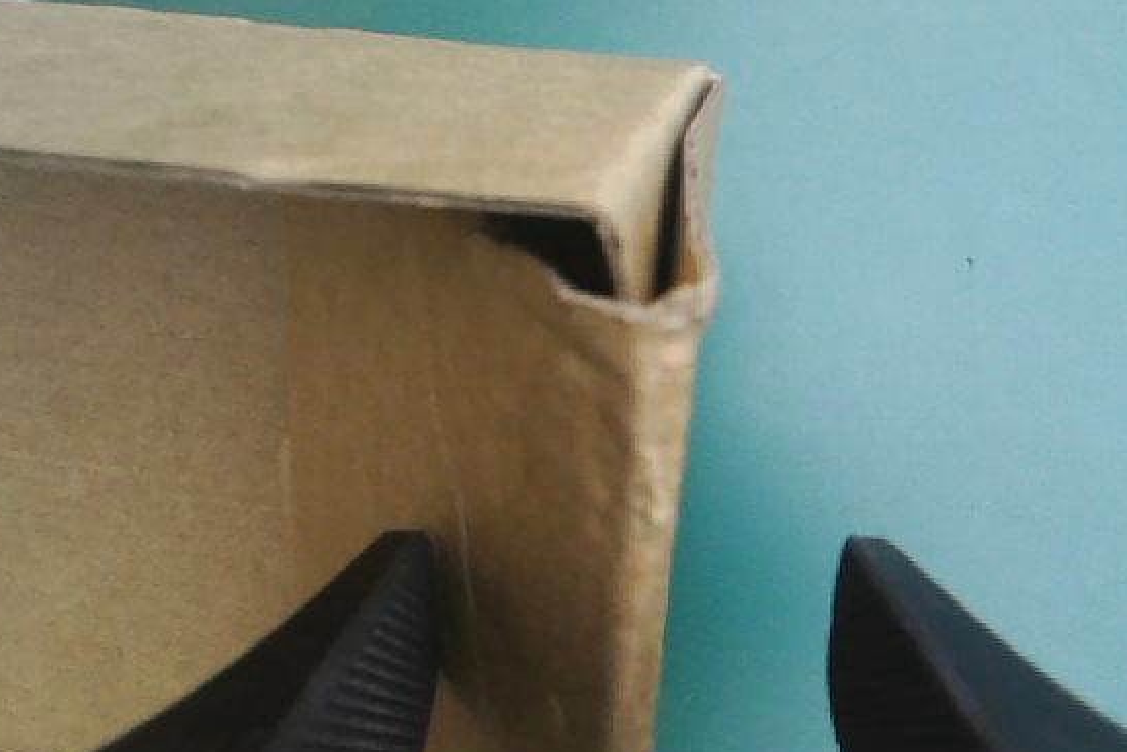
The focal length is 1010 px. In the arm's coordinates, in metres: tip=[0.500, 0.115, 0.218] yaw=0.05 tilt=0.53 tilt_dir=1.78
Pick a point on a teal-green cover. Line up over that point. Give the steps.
Teal-green cover: pixel (994, 203)
Spot straight below the gripper: (674, 555)
Error right in the image ≈ 0.078 m
Error up in the image ≈ 0.087 m
Image right, in the arm's axes = (cos(yaw), sin(yaw)) = (cos(0.05), sin(0.05)) = (0.999, 0.050)
Image up, in the arm's axes = (-sin(yaw), cos(yaw)) = (-0.050, 0.999)
Move = error right * image right + error up * image up = 0.078 * (0.999, 0.050) + 0.087 * (-0.050, 0.999) = (0.074, 0.091) m
Target = tip + move = (0.500, 0.115) + (0.074, 0.091) = (0.574, 0.206) m
Distance to move = sqrt(0.074^2 + 0.091^2) = 0.117 m
Lined up before the move (within 0.02 m)? 0.117 >= 0.02, so no
